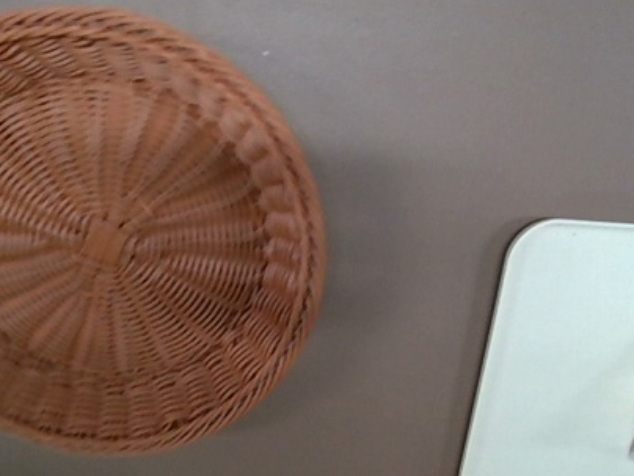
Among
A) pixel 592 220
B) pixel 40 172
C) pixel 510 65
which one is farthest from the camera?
pixel 592 220

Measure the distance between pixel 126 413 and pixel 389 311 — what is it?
21.1 cm

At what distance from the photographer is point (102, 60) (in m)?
0.368

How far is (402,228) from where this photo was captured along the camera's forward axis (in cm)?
45.0

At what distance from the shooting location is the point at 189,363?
1.463 feet

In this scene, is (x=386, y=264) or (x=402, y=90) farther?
(x=386, y=264)

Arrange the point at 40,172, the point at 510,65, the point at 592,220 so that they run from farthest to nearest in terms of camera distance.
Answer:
1. the point at 592,220
2. the point at 510,65
3. the point at 40,172

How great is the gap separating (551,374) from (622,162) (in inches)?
6.77

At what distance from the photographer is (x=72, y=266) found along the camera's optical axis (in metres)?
0.417

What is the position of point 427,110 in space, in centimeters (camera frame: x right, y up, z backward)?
(7.5, 8.6, -43.0)

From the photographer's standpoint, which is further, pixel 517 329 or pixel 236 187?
pixel 517 329

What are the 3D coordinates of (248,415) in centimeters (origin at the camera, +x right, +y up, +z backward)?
(-5.5, -14.3, -47.9)

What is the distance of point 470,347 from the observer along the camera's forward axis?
1.587 feet

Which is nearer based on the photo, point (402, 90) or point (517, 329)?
point (402, 90)

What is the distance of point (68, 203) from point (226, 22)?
0.158 metres

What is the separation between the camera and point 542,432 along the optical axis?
0.512 m

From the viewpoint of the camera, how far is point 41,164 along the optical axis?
1.302ft

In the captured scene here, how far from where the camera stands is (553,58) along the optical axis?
16.93 inches

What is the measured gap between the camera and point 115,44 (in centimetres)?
35.0

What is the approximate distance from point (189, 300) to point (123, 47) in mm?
173

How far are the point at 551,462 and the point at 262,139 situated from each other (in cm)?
37.9

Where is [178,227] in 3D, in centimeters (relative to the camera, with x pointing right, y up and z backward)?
(-9.5, 0.7, -41.5)

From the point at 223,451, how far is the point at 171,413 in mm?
83
